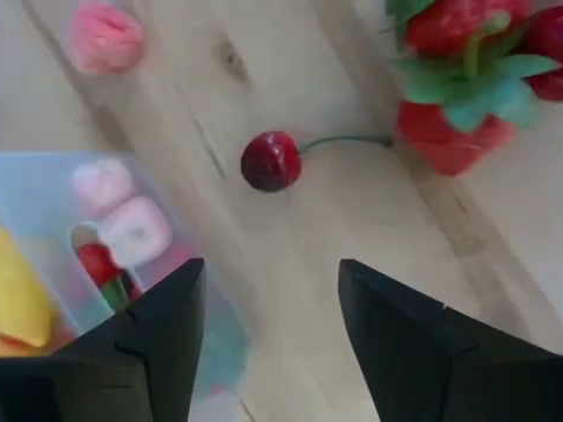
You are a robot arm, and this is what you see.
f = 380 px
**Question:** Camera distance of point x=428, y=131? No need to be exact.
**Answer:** 11cm.

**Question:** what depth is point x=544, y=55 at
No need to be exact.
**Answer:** 11cm.

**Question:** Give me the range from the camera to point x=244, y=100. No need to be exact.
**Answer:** 15cm.

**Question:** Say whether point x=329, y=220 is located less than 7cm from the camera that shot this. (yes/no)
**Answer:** No.

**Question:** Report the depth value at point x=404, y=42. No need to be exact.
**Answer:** 12cm.

